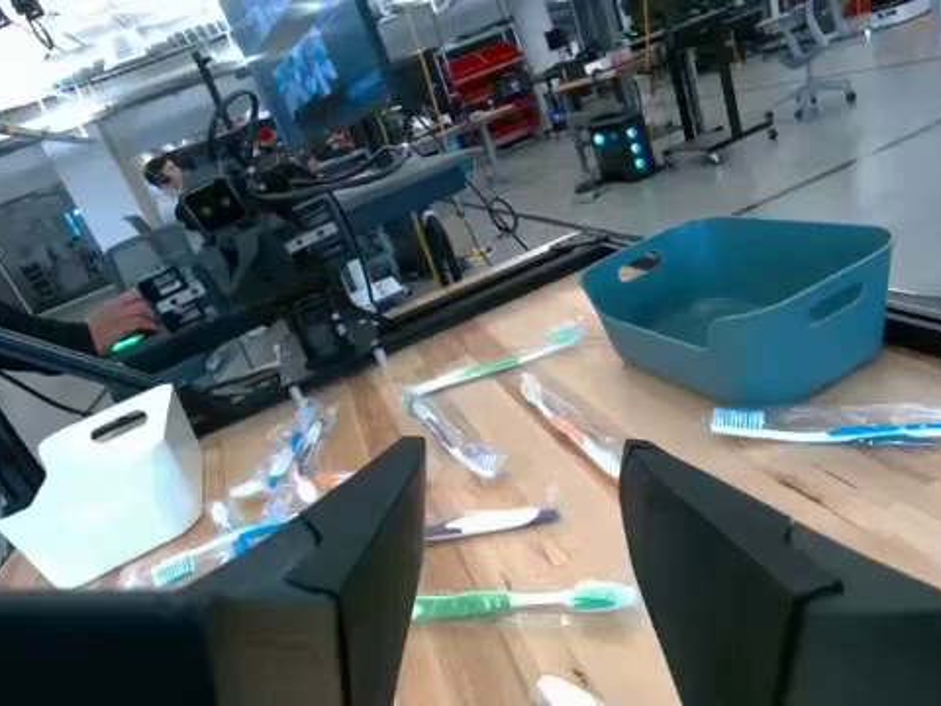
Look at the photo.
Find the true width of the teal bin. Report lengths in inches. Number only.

8.1

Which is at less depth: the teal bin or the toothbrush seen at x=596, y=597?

toothbrush

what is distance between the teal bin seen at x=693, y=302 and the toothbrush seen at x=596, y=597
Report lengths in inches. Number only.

13.0

